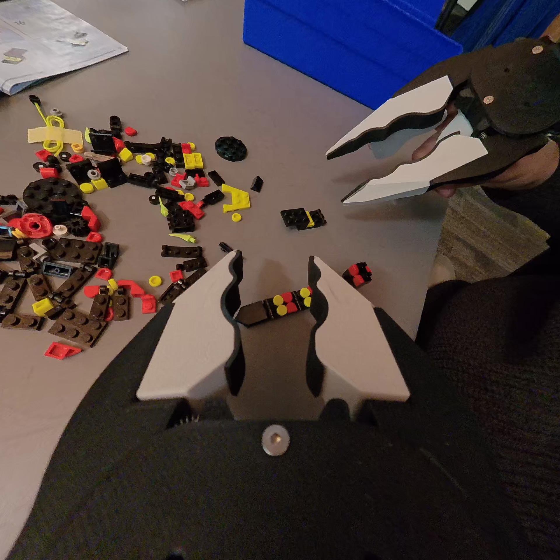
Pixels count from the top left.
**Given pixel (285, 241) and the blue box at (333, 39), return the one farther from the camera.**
The blue box at (333, 39)

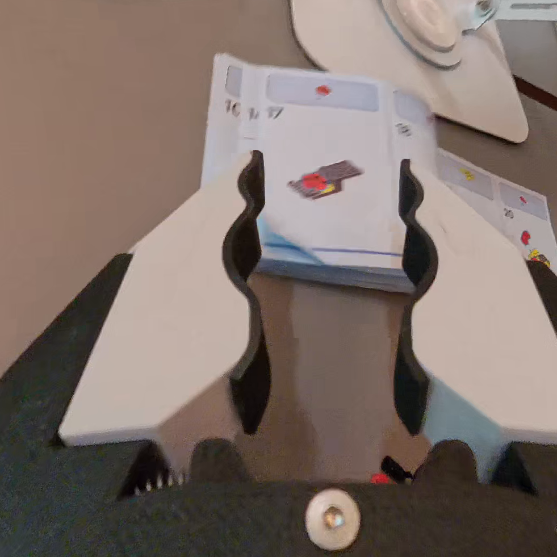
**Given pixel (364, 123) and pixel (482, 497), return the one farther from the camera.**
Pixel (364, 123)

